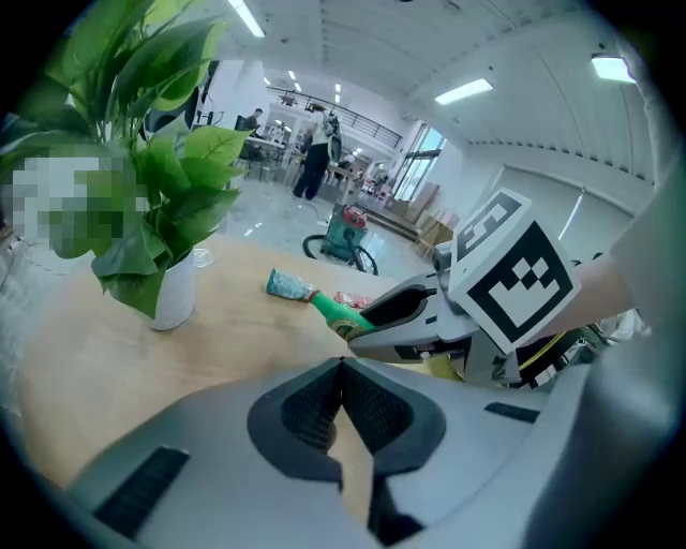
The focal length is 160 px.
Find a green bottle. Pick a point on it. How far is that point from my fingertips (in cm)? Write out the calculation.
Where the fingertips would meet: at (351, 350), depth ≈ 11.0 cm
Green bottle: at (341, 317), depth ≈ 18.3 cm
Forward = object depth - fingertip depth = 18.3 - 11.0 = 7.3 cm
Right of the fingertips ≈ -0.7 cm
Down from the fingertips ≈ -0.5 cm
Straight-line distance = √(forward² + right² + down²) = √(7.3² + (-0.7)² + (-0.5)²) = 7.4 cm
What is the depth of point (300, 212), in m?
2.06
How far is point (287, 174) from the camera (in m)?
2.91
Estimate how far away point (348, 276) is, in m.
0.41
